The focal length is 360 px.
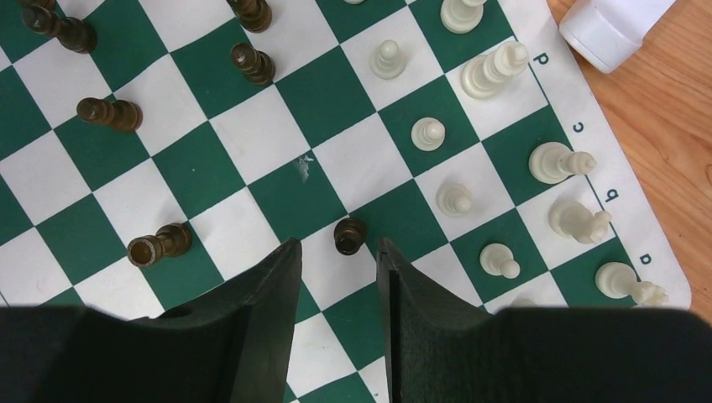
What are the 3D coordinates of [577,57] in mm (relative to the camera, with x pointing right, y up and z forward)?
(107, 68, 171)

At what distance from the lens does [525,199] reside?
178 millimetres

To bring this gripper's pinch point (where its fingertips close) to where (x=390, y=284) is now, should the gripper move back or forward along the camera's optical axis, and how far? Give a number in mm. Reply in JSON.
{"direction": "back", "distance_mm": 54}

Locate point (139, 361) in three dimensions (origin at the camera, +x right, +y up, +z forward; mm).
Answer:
(-25, -19, 42)

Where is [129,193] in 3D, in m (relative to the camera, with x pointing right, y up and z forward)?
(-0.115, 0.003, 0.185)

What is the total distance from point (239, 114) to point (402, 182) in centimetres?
8.7

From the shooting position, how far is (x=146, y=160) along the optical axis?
0.599 ft

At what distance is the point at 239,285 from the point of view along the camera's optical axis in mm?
93

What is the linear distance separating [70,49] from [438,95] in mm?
181

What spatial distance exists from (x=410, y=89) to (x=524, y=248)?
9.7 centimetres

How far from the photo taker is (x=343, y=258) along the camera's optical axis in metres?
0.18

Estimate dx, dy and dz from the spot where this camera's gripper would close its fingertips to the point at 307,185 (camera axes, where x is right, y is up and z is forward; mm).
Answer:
(-16, 26, 32)

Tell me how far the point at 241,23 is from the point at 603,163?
7.37 inches

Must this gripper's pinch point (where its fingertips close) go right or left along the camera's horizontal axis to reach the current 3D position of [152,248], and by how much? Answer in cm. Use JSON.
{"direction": "left", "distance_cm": 8.1}

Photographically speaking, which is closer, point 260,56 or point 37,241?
point 260,56

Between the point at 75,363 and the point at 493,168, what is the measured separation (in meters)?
0.17

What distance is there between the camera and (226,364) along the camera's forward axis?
0.06m

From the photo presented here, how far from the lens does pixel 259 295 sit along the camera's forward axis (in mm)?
86

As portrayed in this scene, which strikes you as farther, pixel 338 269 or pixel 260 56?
pixel 338 269

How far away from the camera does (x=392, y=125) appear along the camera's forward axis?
17.7cm

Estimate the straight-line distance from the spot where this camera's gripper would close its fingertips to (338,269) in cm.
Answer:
3.9

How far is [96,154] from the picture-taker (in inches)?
7.21

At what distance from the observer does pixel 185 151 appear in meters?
0.18
